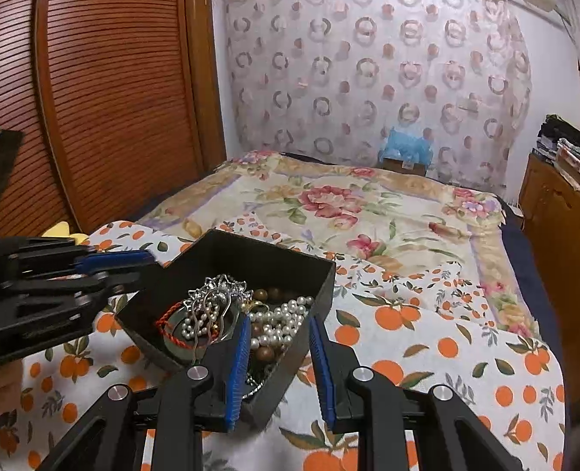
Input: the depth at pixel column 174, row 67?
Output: About 95cm.
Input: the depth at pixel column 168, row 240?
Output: About 33cm.
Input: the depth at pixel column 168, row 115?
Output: About 102cm.
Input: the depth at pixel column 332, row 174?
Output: About 125cm.
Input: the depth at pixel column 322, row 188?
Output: About 114cm.
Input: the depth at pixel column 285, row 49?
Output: About 165cm.
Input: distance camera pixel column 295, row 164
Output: About 134cm.
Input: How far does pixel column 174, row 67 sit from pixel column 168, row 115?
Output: About 24cm.
